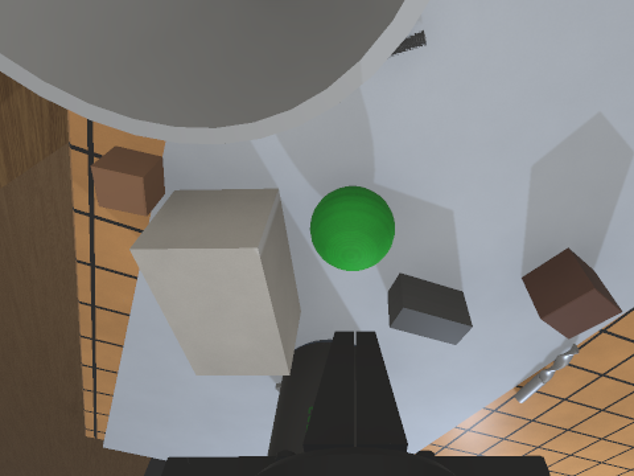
### how about the ball at <352, 228>, is it farther than 3 in from the camera
yes

### I want the one farther from the camera, the cube at <128, 180> or pixel <241, 380>.
pixel <241, 380>

### Straight-line distance, the cube at <128, 180> to the block at <428, 310>? Measure in inches.
6.7

### Please identify which of pixel <369, 265> and pixel <296, 212> is nearest the camera.
pixel <369, 265>

### Quick check: how far is pixel <296, 212> from the ball at <352, 228>? Measure in inches.
2.1

### Give me the depth of pixel <433, 214>. Measure in inches.
7.9

### Does the block at <428, 310> fall at a range of less than 3.6 in from the camera?
no

